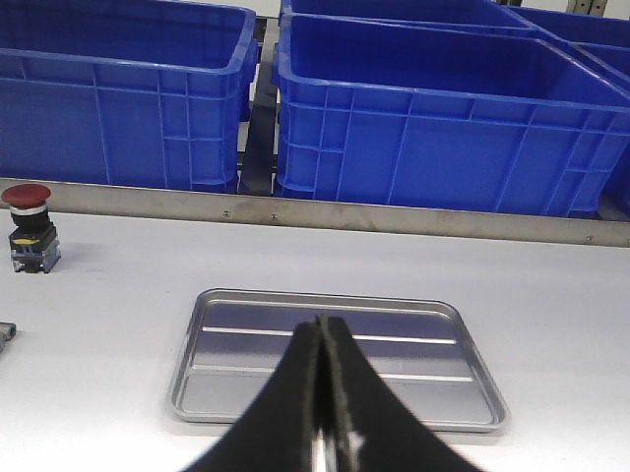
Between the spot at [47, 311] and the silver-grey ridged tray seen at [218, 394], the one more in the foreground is the silver-grey ridged tray seen at [218, 394].
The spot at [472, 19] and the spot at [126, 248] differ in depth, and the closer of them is the spot at [126, 248].
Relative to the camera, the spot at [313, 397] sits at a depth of 8 centimetres.
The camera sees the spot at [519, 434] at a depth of 34 centimetres.
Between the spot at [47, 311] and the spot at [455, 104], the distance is 44 centimetres.
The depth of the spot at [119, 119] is 53 centimetres.
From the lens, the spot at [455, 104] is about 52 centimetres away.
